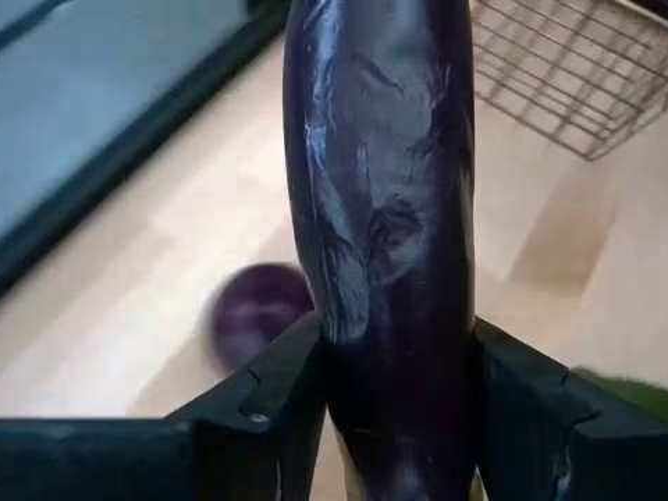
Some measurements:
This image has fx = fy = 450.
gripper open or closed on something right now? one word Closed
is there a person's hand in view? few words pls No, no hand visible
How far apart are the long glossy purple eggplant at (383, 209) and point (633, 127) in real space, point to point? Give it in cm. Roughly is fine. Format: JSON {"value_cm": 36}
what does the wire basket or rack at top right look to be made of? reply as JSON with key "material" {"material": "metal"}
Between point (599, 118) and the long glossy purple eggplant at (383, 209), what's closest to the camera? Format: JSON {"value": "long glossy purple eggplant at (383, 209)"}
